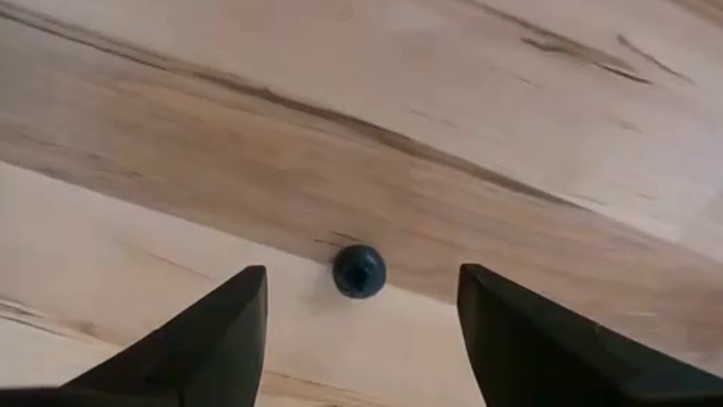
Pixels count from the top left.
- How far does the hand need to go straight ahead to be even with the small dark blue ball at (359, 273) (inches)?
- Approx. 1.2 inches.
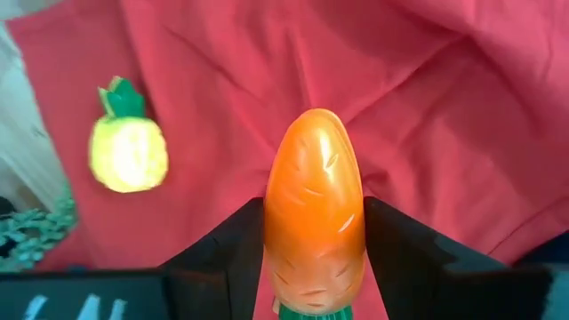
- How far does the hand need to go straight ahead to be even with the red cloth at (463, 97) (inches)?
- Approx. 2.9 inches.
